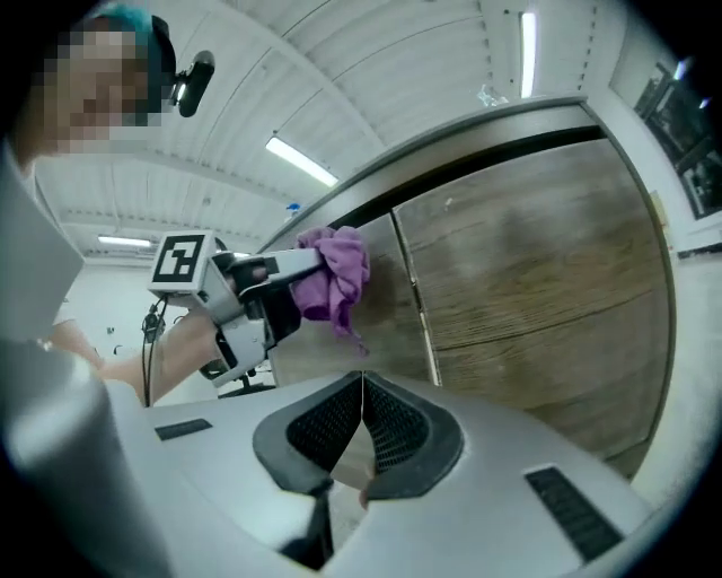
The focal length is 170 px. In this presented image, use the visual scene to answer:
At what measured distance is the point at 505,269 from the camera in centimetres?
15.7

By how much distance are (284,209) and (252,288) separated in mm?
3741

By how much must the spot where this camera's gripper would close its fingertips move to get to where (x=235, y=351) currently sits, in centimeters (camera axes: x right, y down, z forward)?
(-11.1, 0.5, 2.5)

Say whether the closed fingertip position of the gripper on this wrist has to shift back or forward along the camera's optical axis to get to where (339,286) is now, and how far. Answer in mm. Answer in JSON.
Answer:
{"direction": "forward", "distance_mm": 83}

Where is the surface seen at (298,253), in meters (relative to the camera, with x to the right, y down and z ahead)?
(-0.072, -0.040, 0.184)

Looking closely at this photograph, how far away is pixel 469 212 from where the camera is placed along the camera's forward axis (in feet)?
0.578

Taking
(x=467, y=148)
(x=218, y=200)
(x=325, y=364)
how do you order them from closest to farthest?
(x=467, y=148) → (x=325, y=364) → (x=218, y=200)

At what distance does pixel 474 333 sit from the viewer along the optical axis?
6.89 inches

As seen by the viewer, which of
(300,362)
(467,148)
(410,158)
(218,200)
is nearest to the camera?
(467,148)

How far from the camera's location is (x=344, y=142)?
2.024 m

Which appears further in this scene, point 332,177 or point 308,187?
point 308,187

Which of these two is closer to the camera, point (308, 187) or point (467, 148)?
point (467, 148)

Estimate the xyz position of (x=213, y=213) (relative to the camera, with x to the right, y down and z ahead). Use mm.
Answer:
(-2873, -1446, 2523)

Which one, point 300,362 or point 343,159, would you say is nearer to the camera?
point 300,362

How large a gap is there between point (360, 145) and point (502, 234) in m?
2.868

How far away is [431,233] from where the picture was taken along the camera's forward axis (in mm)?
202

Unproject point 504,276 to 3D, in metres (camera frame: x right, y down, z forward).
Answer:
(0.159, -0.014, 0.158)

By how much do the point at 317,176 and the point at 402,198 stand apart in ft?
8.466

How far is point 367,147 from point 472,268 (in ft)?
9.648

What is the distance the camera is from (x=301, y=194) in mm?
2909

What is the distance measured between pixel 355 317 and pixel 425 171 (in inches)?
9.19

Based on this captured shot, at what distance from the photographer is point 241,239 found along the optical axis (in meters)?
3.567

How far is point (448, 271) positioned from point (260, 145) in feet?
9.224

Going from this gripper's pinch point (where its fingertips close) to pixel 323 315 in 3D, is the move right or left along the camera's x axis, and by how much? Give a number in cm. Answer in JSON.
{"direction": "left", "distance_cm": 3.9}

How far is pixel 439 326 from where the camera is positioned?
0.197 metres

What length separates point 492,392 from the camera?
6.23 inches

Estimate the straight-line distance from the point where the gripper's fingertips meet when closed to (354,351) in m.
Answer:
0.159
